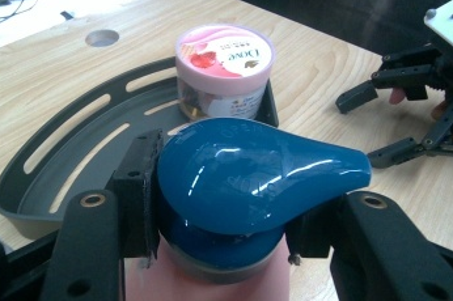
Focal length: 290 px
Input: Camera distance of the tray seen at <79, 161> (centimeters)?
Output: 27.4 centimeters
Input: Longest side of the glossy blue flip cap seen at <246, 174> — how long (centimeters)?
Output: 5.7 centimeters
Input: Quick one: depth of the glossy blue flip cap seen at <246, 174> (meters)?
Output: 0.075 meters
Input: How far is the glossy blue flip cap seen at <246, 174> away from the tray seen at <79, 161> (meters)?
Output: 0.233 meters
